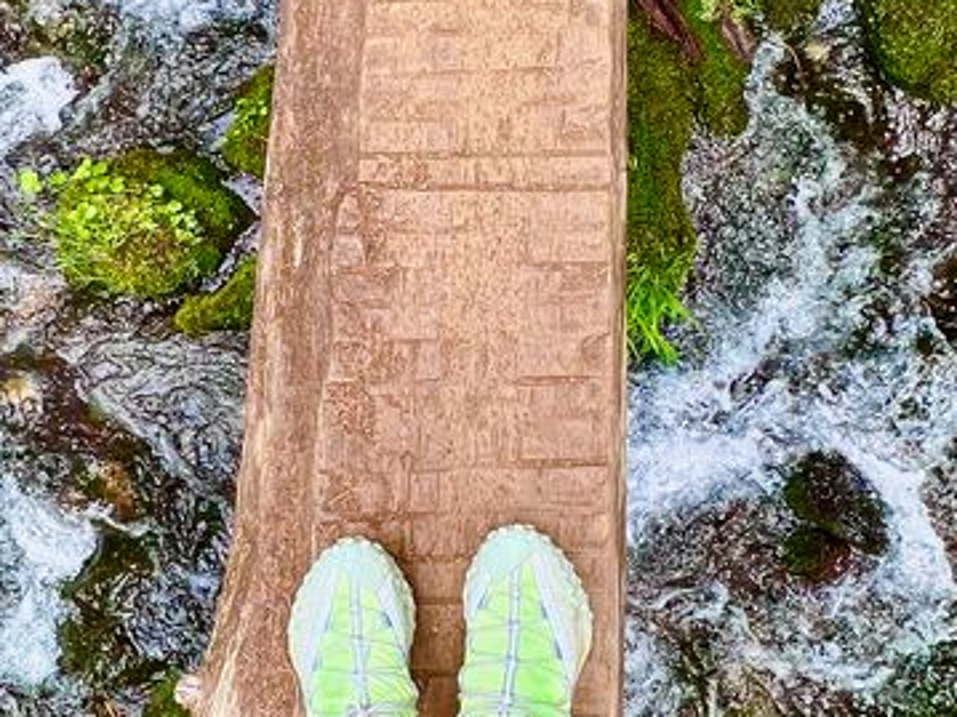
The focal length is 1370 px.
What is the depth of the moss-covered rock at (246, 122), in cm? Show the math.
Edge pixels: (267, 65), (254, 179)
Real size ≈ 33.9 cm
Size in the image = sqrt((267 - 254)^2 + (179 - 65)^2) = 115 px
Depth = focal length * real size / size in the image = 1370 * 33.9 / 115 = 403.9 cm
